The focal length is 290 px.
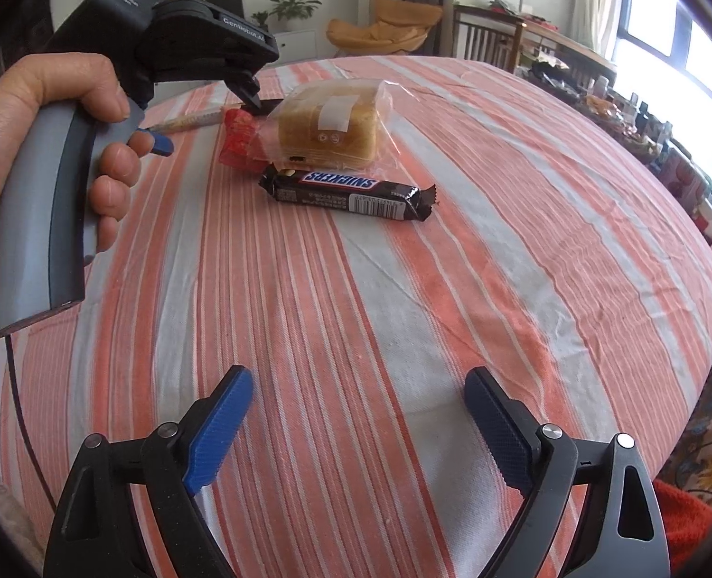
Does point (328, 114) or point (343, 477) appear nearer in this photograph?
point (343, 477)

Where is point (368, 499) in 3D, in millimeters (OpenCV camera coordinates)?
(5, 78, 88)

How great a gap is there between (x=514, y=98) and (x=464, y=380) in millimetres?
446

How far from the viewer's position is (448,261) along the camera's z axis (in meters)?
0.150

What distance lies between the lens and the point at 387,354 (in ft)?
0.400

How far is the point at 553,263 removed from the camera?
14.8 centimetres

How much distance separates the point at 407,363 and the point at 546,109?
0.470 meters

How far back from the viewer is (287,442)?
10.1 centimetres

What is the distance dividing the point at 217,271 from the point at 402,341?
4.15 inches

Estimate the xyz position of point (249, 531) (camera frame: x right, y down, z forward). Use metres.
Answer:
(-0.041, 0.094, 0.079)

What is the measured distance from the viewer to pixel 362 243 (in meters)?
0.158

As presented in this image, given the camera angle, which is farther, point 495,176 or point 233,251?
point 495,176

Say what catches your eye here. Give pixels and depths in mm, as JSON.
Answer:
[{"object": "bread", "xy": [330, 123], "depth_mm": 162}]

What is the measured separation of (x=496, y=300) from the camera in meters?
0.136

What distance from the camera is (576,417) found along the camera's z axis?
9.8cm

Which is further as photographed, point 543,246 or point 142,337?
point 543,246

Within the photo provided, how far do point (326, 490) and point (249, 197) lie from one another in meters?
0.179

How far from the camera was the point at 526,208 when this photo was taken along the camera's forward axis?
177mm
